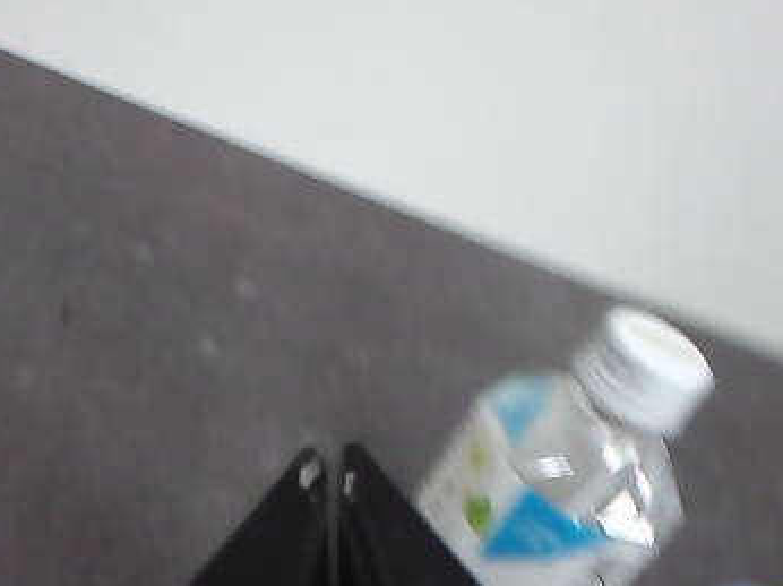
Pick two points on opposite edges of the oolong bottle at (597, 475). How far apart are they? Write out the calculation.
Physical span ≈ 6.1 cm
Opposite edges: (492, 388), (671, 537)
Apparent span = sqrt((671 - 492)^2 + (537 - 388)^2) = 233 px
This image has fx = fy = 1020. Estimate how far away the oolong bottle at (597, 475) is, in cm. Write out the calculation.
Distance = focal length * physical span / apparent span = 1020 * 6.1 / 233 = 26.7 cm
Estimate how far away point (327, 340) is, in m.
0.588
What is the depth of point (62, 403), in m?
0.456
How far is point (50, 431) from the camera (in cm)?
44.1
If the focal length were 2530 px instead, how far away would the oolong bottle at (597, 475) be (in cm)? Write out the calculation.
Distance = focal length * physical span / apparent span = 2530 * 6.1 / 233 = 66.2 cm
